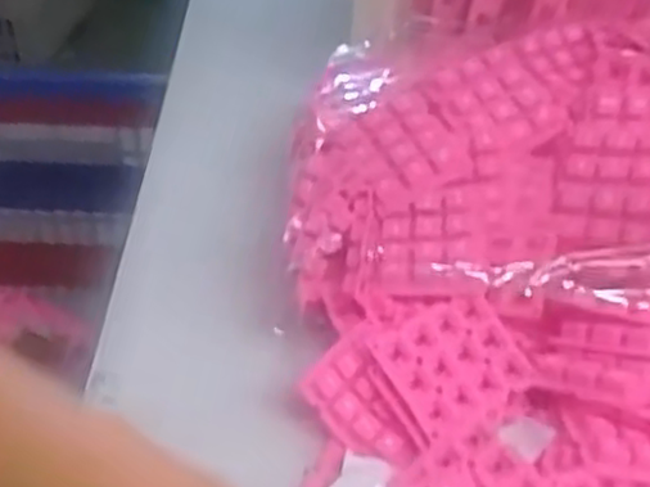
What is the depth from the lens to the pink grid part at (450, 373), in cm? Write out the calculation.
Opposite edges: (419, 308), (491, 426)
Physical span parallel to the image plane ~ 6.1 cm
Span in the image = sqrt((491 - 419)**2 + (426 - 308)**2) = 138 px
Focal length ~ 870 px
Distance from the camera = focal length * physical span / span in the image = 870 * 6.1 / 138 = 38.5 cm
